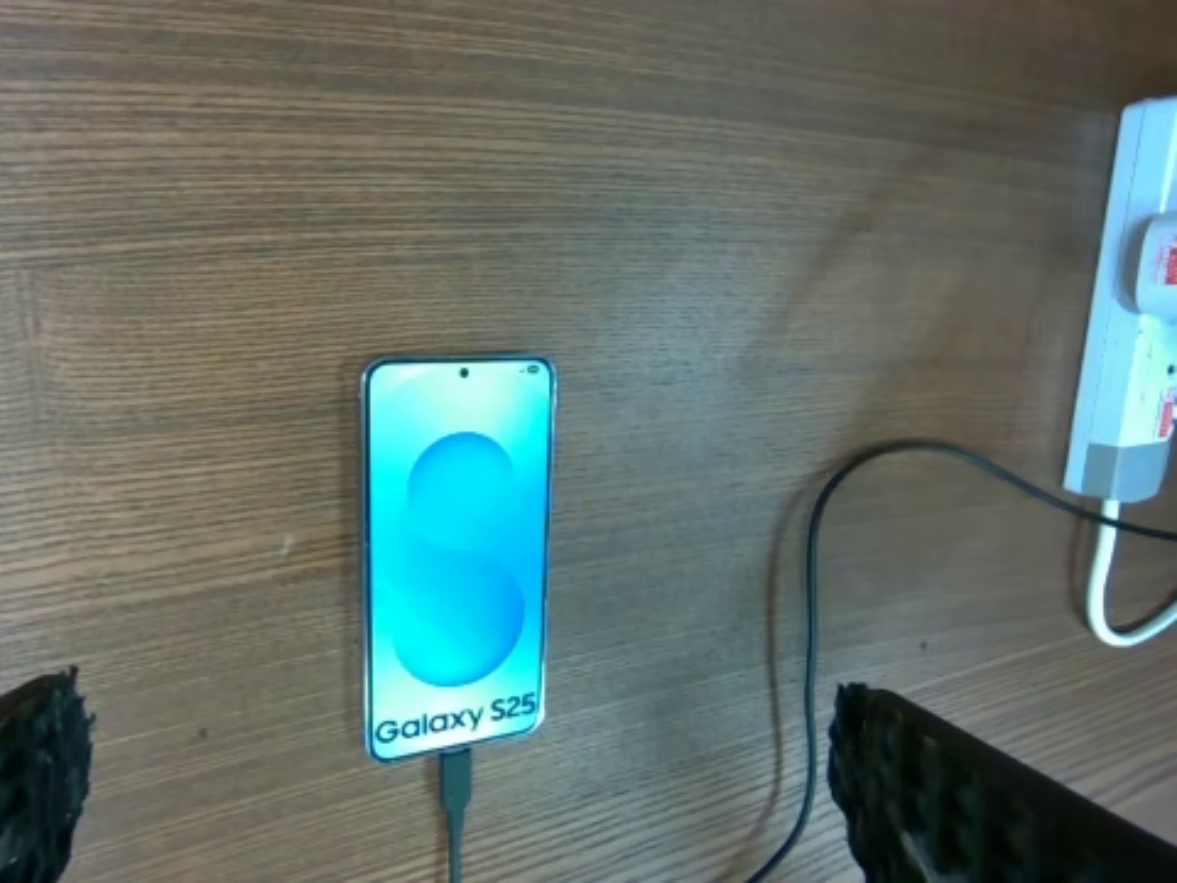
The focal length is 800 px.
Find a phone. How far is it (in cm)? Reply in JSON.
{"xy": [459, 413], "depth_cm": 27.3}
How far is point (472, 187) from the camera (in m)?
0.270
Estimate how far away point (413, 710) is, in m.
0.287
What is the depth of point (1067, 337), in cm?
41.7
